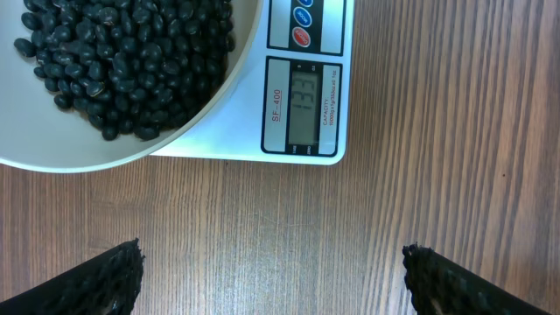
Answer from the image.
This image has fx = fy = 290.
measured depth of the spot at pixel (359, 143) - 0.222 m
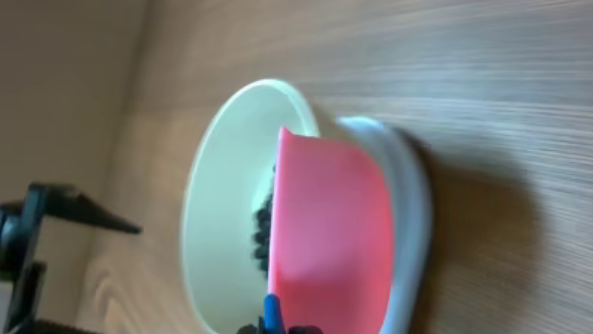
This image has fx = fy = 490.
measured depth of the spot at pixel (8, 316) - 0.305 m
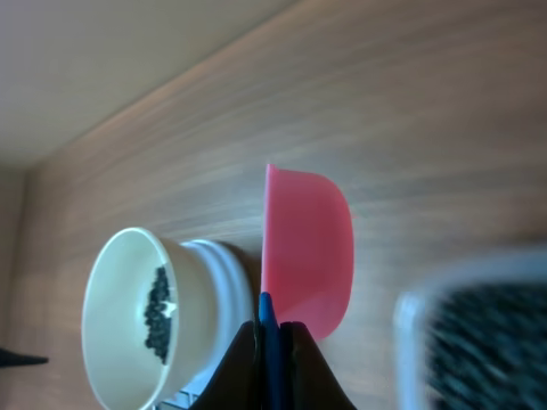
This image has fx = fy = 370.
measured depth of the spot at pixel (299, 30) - 0.390 m
